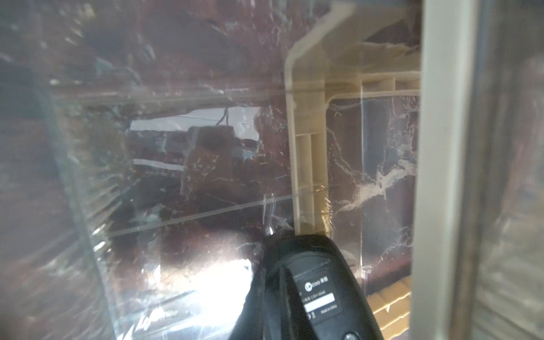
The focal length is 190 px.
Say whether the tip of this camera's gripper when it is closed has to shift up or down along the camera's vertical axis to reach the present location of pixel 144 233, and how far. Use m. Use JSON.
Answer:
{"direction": "up", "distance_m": 0.019}

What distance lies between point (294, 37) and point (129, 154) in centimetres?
11.0

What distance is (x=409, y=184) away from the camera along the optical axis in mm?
170

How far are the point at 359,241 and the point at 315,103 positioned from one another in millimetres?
111

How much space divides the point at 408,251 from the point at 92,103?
25.4 cm

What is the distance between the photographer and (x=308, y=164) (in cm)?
13.0

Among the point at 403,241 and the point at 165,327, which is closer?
the point at 165,327

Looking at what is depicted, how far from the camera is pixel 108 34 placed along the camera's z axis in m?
0.085

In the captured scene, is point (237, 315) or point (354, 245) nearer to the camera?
point (237, 315)

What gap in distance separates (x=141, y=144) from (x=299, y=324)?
0.329ft

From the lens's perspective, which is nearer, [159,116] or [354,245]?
[159,116]

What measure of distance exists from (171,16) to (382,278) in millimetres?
235

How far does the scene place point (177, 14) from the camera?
93 millimetres

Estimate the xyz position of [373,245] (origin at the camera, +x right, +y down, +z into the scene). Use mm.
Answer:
(87, 61, 164)

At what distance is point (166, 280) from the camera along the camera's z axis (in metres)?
0.108

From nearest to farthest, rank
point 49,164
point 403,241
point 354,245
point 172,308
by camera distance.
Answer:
point 49,164 < point 172,308 < point 354,245 < point 403,241

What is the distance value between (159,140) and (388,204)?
17.6cm

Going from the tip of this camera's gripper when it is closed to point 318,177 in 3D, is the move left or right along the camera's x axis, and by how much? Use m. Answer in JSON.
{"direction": "right", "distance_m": 0.033}

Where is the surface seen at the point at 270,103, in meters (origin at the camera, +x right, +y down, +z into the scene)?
(-0.001, -0.037, 0.115)

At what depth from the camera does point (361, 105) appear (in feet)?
0.457

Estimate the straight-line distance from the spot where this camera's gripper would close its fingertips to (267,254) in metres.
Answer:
0.031

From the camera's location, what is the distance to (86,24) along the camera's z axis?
82mm

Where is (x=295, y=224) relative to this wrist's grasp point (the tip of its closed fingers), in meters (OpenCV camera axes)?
(0.016, -0.014, 0.038)

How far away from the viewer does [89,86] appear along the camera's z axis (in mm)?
85

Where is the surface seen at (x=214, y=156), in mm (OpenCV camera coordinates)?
(-32, -7, 108)

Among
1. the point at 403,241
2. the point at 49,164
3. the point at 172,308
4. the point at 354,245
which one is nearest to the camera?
the point at 49,164

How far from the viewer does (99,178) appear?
0.299ft
